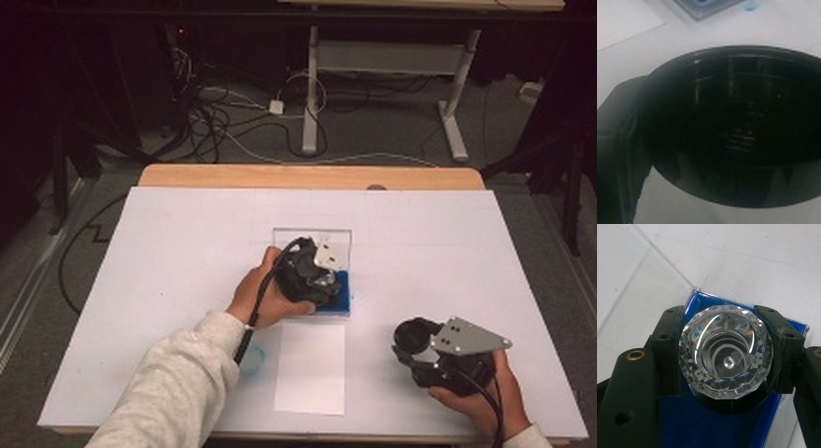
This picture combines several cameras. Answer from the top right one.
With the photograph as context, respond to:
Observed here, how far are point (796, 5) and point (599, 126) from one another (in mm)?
187

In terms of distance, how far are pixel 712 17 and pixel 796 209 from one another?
11.9 centimetres

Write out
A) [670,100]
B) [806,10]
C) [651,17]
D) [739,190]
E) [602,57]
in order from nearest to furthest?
[739,190] → [670,100] → [602,57] → [651,17] → [806,10]

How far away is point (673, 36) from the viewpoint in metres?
0.191

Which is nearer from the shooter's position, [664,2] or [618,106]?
[618,106]

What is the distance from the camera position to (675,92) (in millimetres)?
103

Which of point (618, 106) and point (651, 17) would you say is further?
point (651, 17)

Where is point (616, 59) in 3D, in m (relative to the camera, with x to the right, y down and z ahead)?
(-0.047, -0.027, 0.176)

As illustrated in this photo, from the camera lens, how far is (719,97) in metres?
0.105

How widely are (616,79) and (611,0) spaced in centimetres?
5.9

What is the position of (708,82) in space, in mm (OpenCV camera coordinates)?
(0, -9, 107)

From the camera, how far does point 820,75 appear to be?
101 mm

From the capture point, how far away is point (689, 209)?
14.0 centimetres

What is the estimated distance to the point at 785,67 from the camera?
0.105m

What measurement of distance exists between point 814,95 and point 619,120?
0.056 m

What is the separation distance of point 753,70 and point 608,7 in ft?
0.404

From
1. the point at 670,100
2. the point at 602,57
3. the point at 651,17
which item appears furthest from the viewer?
the point at 651,17

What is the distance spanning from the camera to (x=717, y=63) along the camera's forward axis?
10.7 centimetres

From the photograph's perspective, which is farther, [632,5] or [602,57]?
[632,5]

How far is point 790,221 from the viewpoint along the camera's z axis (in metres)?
0.144

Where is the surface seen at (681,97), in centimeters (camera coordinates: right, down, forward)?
(-0.8, -0.5, 10.3)

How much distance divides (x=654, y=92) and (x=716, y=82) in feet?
0.066

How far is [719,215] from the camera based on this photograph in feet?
0.461
